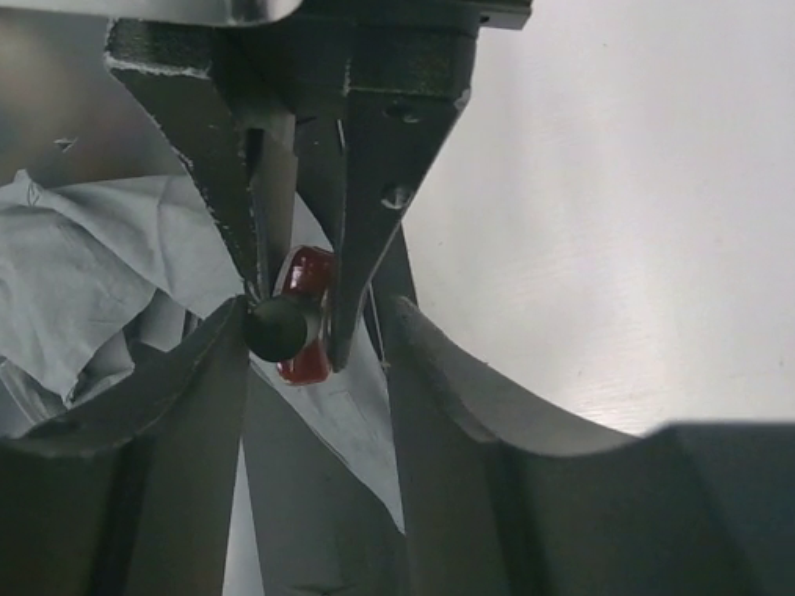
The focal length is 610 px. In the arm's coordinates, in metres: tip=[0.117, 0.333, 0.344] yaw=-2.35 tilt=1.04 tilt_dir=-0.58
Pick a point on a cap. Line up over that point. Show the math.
Cap: at (275, 327)
Where the gripper would land: (316, 312)
Error right in the image ~ -0.006 m
Error up in the image ~ -0.003 m
Image right, in the arm's axes = (cos(yaw), sin(yaw)) = (cos(-2.35), sin(-2.35)) = (-0.703, -0.711)
Image up, in the arm's axes = (-sin(yaw), cos(yaw)) = (0.711, -0.703)
Move = error right * image right + error up * image up = -0.006 * (-0.703, -0.711) + (-0.003) * (0.711, -0.703) = (0.002, 0.006) m
Goal = tip + move = (0.117, 0.333) + (0.002, 0.006) = (0.119, 0.339) m
Distance to move = sqrt(0.002**2 + 0.006**2) = 0.006 m
Lined up to begin with (within 0.02 m)? 0.006 < 0.02, so yes
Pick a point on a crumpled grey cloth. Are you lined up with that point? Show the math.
Crumpled grey cloth: at (54, 281)
Where the gripper would land: (316, 312)
Error right in the image ~ -0.300 m
Error up in the image ~ 0.027 m
Image right, in the arm's axes = (cos(yaw), sin(yaw)) = (cos(-2.35), sin(-2.35)) = (-0.703, -0.711)
Image up, in the arm's axes = (-sin(yaw), cos(yaw)) = (0.711, -0.703)
Move = error right * image right + error up * image up = -0.300 * (-0.703, -0.711) + 0.027 * (0.711, -0.703) = (0.230, 0.194) m
Goal = tip + move = (0.117, 0.333) + (0.230, 0.194) = (0.347, 0.527) m
Distance to move = sqrt(0.230**2 + 0.194**2) = 0.301 m
Lined up (within 0.02 m)? 0.301 >= 0.02, so no
